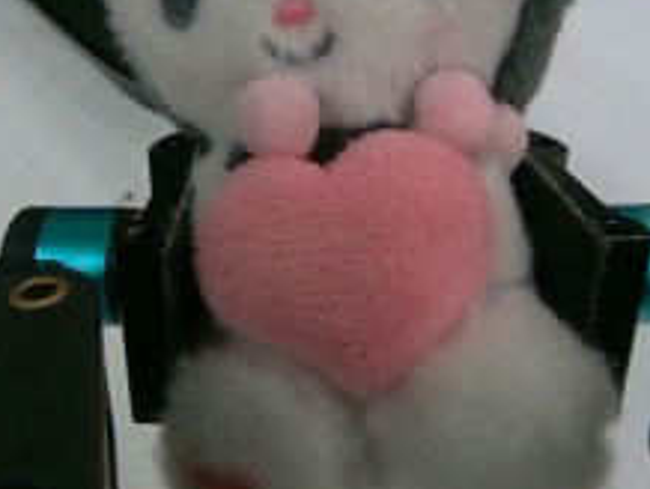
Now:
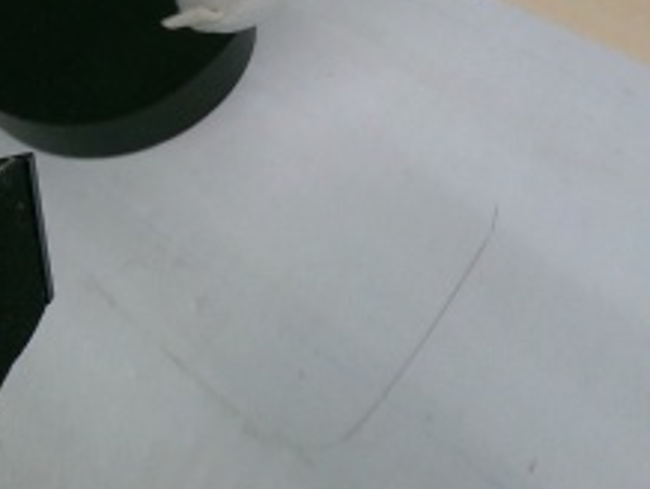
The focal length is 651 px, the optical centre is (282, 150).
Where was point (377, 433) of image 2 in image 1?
hidden
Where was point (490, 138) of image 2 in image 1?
[628, 141]
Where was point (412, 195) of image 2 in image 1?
hidden
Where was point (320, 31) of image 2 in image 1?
hidden
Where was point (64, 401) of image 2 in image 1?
hidden
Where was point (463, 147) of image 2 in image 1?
[596, 148]
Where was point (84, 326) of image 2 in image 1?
hidden
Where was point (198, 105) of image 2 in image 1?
hidden
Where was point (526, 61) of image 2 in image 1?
out of view
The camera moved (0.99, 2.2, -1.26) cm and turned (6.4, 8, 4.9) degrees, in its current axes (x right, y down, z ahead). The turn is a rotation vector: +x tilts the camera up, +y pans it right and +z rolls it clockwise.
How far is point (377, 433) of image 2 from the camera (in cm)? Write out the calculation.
In image 1: hidden, so can't triangulate
Depth: about 23.5 cm
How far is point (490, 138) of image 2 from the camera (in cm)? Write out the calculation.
In image 1: (628, 141)
Lens distortion: small
With the camera's turn undone = (628, 141) rotated by (-6.4, -8, -4.9) degrees = (521, 188)
Shift in y = 188 - 138 = 50 px
Pixels from centre = 188 - 150 = 38 px
Depth = (focal length * move down - pixels from centre * move ahead) / shift = (651 * 2.2 - 38 * (-1.26)) / 50 = (1432.2 - (-47.88)) / 50 = 1480.08 / 50 = 29.6 cm
